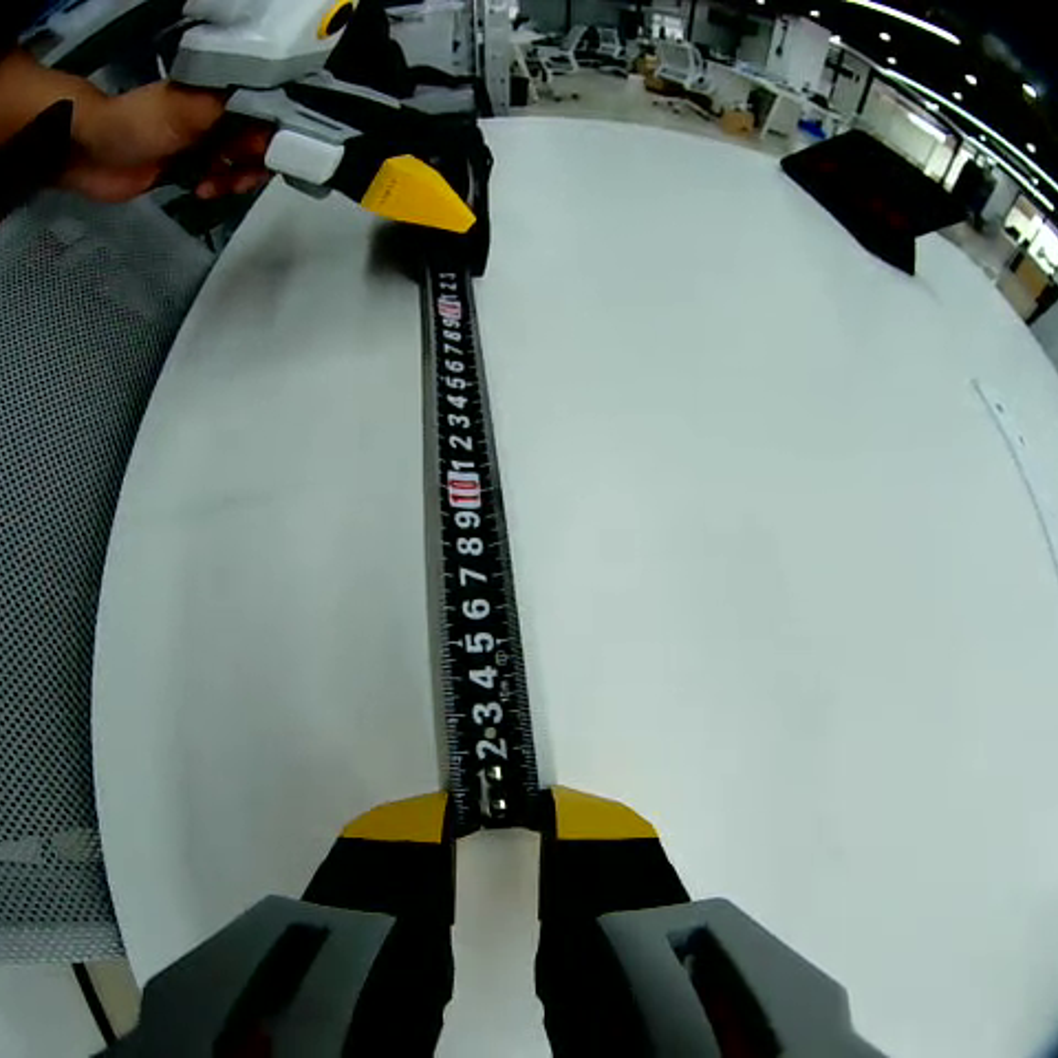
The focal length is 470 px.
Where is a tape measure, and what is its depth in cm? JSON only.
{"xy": [490, 759], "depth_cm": 11.1}
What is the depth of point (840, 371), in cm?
18.8
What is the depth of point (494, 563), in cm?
13.4
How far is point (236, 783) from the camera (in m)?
0.126
